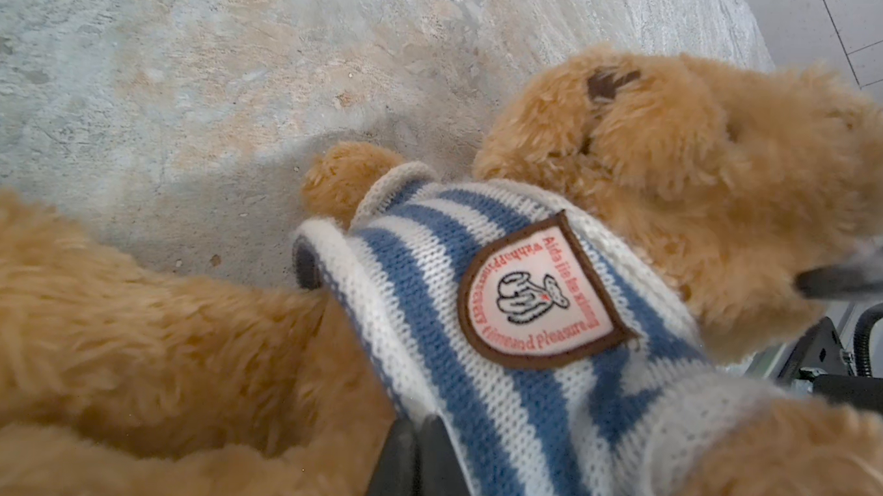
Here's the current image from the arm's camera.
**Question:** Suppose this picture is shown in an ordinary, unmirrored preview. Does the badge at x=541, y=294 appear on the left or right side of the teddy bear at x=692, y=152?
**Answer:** Left.

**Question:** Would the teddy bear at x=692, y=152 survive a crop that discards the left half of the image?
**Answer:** Yes.

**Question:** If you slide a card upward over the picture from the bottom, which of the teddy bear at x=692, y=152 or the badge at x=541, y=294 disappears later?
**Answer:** The teddy bear.

